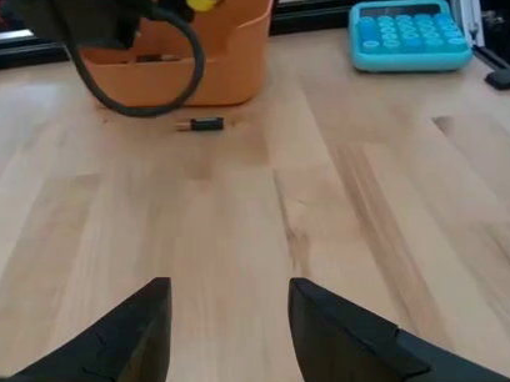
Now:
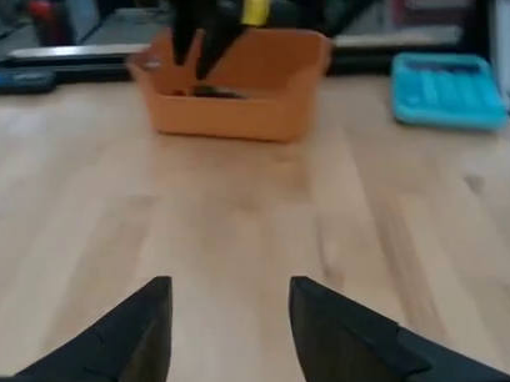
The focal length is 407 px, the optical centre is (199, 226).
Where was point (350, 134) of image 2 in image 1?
[308, 88]
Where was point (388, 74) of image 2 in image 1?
[346, 25]
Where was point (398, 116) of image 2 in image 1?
[356, 64]
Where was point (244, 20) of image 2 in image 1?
moved
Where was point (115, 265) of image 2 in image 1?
[53, 253]
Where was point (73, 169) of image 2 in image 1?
[7, 155]
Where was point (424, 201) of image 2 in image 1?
[391, 148]
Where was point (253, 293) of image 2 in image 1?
[209, 267]
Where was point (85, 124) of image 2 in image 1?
[22, 107]
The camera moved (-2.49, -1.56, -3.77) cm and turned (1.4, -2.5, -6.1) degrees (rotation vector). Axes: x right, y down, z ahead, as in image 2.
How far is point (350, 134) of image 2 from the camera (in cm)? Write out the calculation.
Match in image 1: (308, 88)
Lens distortion: small
Corrected for the turn = (308, 88) rotated by (-1.4, 2.5, 6.1) degrees = (340, 111)
Parallax in y = 111 − 134 = -23 px
Pixels from centre = 111 − 226 = -115 px
Depth = (focal length × move down − pixels from centre × move ahead) ÷ parallax = (407 × (-1.56) − (-115) × (-3.77)) ÷ (-23) = (-634.92 − 433.55) ÷ (-23) = -1068.47 ÷ (-23) = 46.5 cm
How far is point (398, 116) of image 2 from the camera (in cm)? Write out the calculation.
Match in image 1: (356, 64)
Lens distortion: small
Corrected for the turn = (356, 64) rotated by (-1.4, 2.5, 6.1) degrees = (391, 91)
Parallax in y = 91 − 116 = -25 px
Pixels from centre = 91 − 226 = -135 px
Depth = (focal length × move down − pixels from centre × move ahead) ÷ parallax = (407 × (-1.56) − (-135) × (-3.77)) ÷ (-25) = (-634.92 − 508.95) ÷ (-25) = -1143.87 ÷ (-25) = 45.8 cm
